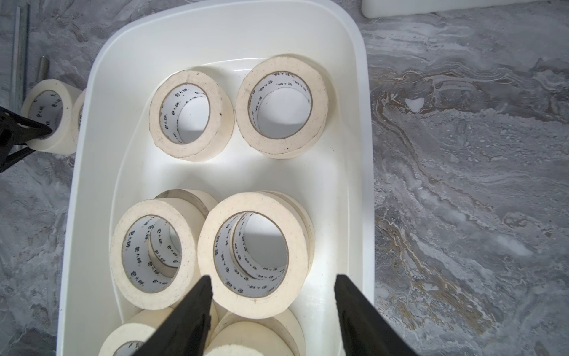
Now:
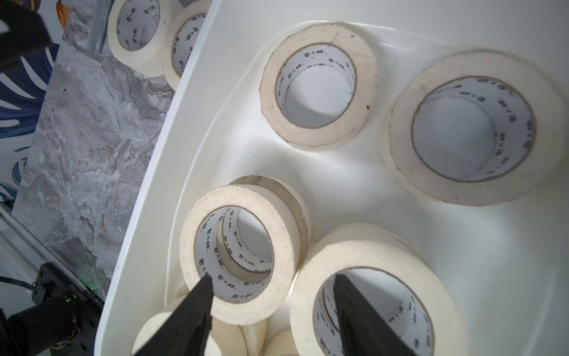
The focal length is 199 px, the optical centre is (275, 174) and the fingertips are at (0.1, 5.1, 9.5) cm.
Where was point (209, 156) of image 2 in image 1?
[129, 193]
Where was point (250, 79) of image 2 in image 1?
[144, 125]
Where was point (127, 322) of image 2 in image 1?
out of view
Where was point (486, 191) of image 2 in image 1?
[300, 137]
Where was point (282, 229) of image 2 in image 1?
[179, 216]
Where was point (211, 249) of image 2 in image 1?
[144, 263]
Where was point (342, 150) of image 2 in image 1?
[226, 149]
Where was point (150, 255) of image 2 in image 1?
[94, 293]
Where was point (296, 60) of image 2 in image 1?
[171, 101]
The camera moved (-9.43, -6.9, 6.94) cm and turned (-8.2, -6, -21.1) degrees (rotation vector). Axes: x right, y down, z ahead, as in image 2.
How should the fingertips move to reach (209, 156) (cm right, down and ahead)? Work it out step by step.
In image 1: (129, 193)
Lens distortion: small
Without the rotation = (129, 193) rotated by (8.2, 6, 21.1) degrees = (164, 117)
Disparity in x = 164 - 209 = -45 px
Pixels from centre = 164 - 275 = -111 px
Depth = (focal length * move right - pixels from centre * move ahead) / disparity = (199 * (-9.43) - (-111) * 6.94) / (-45) = (-1876.57 - (-770.34)) / (-45) = -1106.23 / (-45) = 24.6 cm
Right of the camera ~ -8.1 cm
Down from the camera ~ -2.1 cm
From the fingertips = (right, down, depth) - fingertips = (-8.1, -2.1, 24.6) - (0.1, 5.1, 9.5) = (-8.2, -7.2, 15.1) cm
Is that point where the fingertips would close? no
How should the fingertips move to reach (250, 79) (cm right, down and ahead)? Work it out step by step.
In image 1: (144, 125)
Lens distortion: small
Without the rotation = (144, 125) rotated by (8.2, 6, 21.1) degrees = (196, 56)
Disparity in x = 196 - 250 = -54 px
Pixels from centre = 196 - 275 = -79 px
Depth = (focal length * move right - pixels from centre * move ahead) / disparity = (199 * (-9.43) - (-79) * 6.94) / (-54) = (-1876.57 - (-548.26)) / (-54) = -1328.31 / (-54) = 24.6 cm
Right of the camera ~ -3.0 cm
Down from the camera ~ -11.0 cm
From the fingertips = (right, down, depth) - fingertips = (-3.0, -11.0, 24.6) - (0.1, 5.1, 9.5) = (-3.1, -16.1, 15.1) cm
Is that point where the fingertips would close? no
